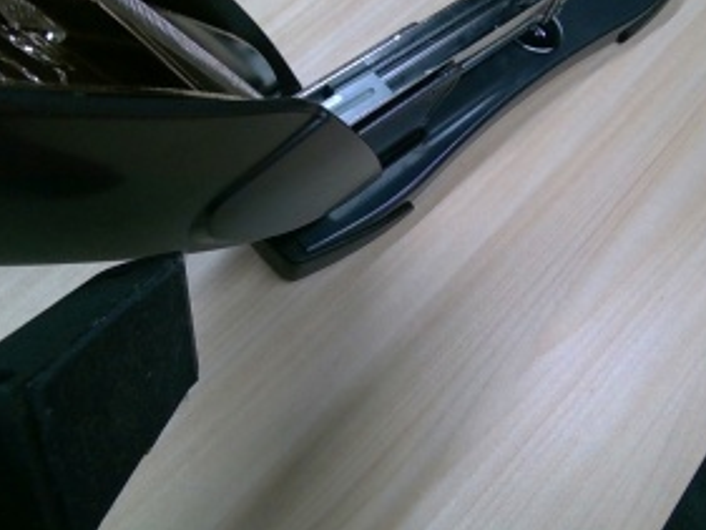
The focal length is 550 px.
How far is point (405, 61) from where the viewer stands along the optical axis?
0.544 feet

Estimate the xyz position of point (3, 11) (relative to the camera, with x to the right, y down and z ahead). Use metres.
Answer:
(-0.048, -0.035, 0.082)

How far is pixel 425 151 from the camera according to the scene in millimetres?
190

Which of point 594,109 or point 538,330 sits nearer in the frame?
point 538,330

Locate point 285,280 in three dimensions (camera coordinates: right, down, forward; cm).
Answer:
(-2.1, 0.5, 18.3)

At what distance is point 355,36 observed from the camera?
0.218 meters

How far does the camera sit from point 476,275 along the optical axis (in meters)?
0.189

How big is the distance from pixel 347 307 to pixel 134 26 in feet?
0.367

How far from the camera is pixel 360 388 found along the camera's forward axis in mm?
173

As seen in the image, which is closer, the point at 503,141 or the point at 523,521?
the point at 523,521

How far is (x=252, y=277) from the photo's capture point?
0.182 meters

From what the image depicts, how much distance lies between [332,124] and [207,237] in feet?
0.109

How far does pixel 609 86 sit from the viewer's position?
222 millimetres

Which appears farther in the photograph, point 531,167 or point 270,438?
point 531,167

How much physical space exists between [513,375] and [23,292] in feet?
0.505

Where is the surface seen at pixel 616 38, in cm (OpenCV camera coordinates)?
(11.6, -9.9, 22.7)

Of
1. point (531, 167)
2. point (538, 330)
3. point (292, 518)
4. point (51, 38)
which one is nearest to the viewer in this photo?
point (51, 38)

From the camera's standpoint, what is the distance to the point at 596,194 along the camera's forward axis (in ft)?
0.670

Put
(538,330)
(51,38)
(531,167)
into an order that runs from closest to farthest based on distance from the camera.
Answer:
(51,38) → (538,330) → (531,167)

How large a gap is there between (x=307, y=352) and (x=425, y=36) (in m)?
0.106

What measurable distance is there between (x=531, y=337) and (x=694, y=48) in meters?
0.166

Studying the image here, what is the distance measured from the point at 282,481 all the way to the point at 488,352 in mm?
76

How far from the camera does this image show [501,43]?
0.183 m
